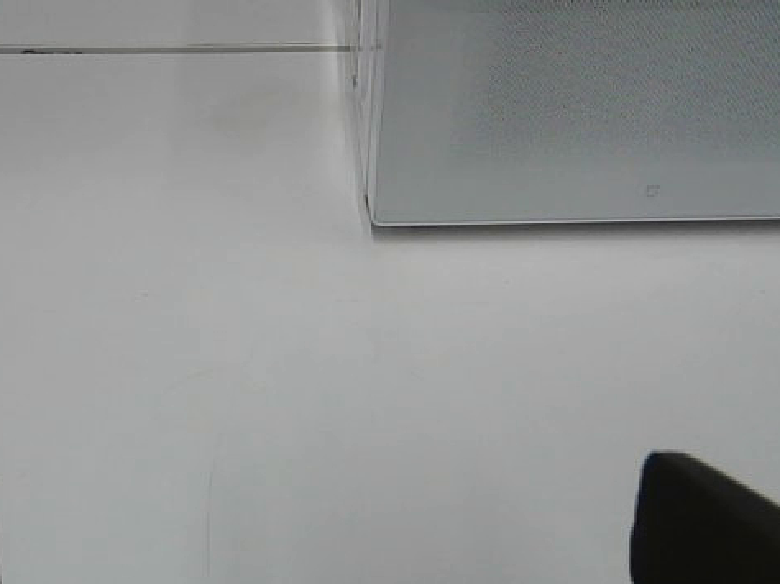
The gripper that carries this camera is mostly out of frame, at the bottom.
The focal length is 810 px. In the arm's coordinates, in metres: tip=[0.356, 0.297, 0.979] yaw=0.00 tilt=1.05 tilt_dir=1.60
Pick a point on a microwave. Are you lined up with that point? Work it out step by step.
Microwave: at (506, 110)
Spot straight below the gripper: below the image
Offset right in the image ≈ 0.106 m
Offset up in the image ≈ 0.353 m
Image right, in the arm's axes = (cos(yaw), sin(yaw)) = (cos(0.00), sin(0.00)) = (1.000, 0.000)
Image up, in the arm's axes = (-sin(yaw), cos(yaw)) = (0.000, 1.000)
Move = offset right × image right + offset up × image up = 0.106 × (1.000, 0.000) + 0.353 × (0.000, 1.000) = (0.106, 0.353) m
Target = tip + move = (0.356, 0.297) + (0.106, 0.353) = (0.462, 0.650) m
Length of the move = √(0.106² + 0.353²) = 0.369 m
Lined up (within 0.02 m)? 0.369 ≥ 0.02, so no
